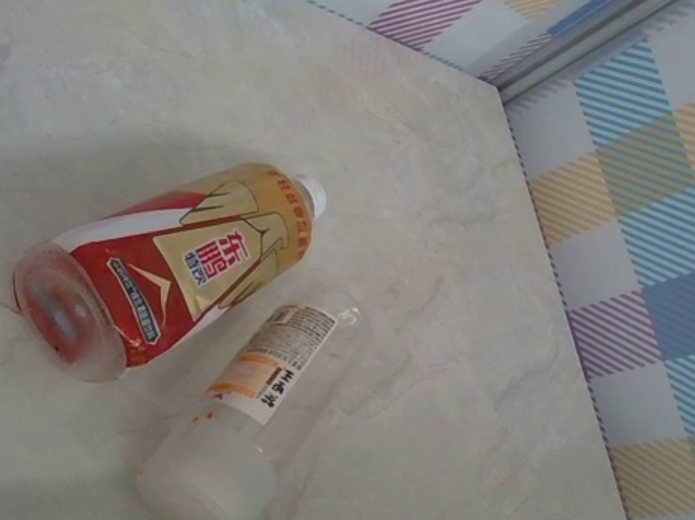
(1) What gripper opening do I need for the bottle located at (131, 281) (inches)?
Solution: Best guess: 2.3 in.
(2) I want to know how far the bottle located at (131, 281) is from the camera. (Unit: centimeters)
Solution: Roughly 23.8 cm.
